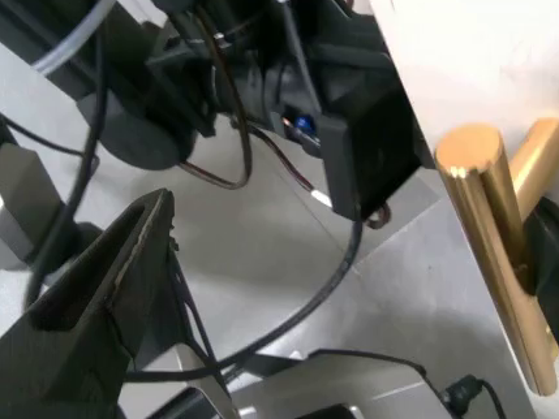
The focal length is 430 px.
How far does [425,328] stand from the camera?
0.78m

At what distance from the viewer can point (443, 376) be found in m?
0.71

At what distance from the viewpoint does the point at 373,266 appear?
89.2 centimetres

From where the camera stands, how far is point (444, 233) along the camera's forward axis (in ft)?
2.73

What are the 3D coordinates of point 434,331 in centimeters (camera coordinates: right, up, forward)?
(28.7, -22.5, 76.1)

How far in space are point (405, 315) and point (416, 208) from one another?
0.21 metres

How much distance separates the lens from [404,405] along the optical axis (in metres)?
0.56

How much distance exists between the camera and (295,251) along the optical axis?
0.82 metres

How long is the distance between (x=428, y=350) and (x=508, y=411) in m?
0.16

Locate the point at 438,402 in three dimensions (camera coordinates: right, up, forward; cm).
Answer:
(21.4, -26.0, 55.1)

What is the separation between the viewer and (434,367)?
0.73 metres

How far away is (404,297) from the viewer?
0.83m

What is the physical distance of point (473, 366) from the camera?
0.68m

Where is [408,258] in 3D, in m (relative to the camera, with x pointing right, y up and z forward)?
(0.267, -0.101, 0.857)
